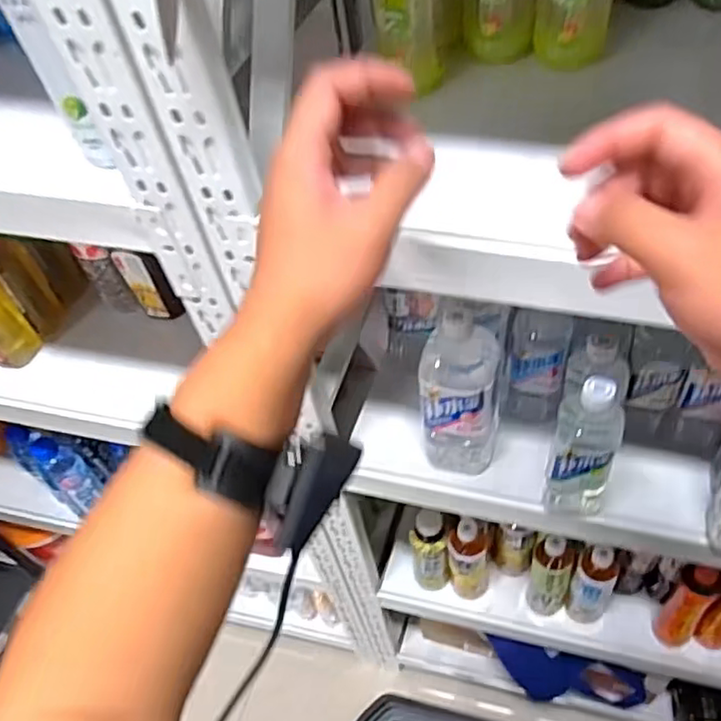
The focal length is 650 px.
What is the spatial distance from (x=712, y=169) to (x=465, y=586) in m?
0.910

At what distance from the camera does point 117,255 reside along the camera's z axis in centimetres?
96.9

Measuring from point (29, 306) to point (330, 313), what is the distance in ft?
2.755

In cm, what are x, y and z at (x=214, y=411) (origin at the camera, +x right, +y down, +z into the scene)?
(-7.4, 2.8, 34.4)

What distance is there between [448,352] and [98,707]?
46.3 cm

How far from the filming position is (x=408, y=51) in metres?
0.589

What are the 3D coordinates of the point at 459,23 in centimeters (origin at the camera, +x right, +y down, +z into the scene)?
(9.6, -30.9, 64.3)

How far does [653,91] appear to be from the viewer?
66.3 cm

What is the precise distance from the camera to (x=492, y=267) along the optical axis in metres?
0.484

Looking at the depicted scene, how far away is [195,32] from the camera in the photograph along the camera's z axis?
0.451m

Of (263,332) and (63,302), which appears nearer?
(263,332)

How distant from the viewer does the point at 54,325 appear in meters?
1.081

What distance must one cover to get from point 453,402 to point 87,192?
563mm

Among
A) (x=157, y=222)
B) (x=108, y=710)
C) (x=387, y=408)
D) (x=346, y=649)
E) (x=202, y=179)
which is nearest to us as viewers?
(x=108, y=710)

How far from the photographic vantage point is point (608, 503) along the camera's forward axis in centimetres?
70.1

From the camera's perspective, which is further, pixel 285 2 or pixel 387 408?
pixel 387 408

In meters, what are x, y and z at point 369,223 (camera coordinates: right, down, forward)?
(0.006, -0.067, 0.340)

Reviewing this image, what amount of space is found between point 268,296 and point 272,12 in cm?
33.6

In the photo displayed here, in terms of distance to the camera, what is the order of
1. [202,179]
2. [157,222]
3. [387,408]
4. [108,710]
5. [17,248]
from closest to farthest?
[108,710] → [202,179] → [157,222] → [387,408] → [17,248]

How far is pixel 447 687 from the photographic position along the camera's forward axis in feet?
5.178

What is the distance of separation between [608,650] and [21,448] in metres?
1.099

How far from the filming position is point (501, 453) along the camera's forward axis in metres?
0.780

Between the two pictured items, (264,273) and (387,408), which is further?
(387,408)
